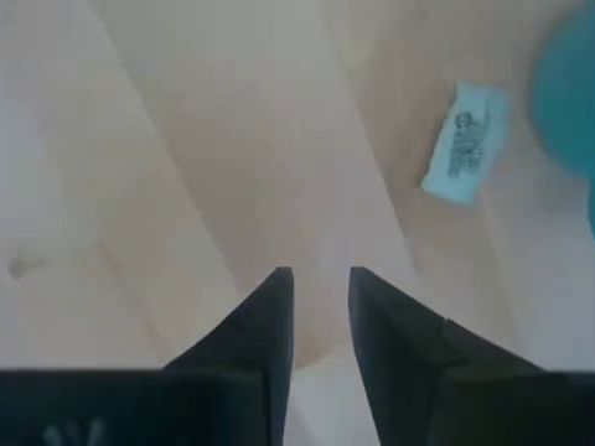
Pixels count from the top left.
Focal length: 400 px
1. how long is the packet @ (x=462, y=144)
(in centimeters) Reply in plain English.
around 6.0 cm
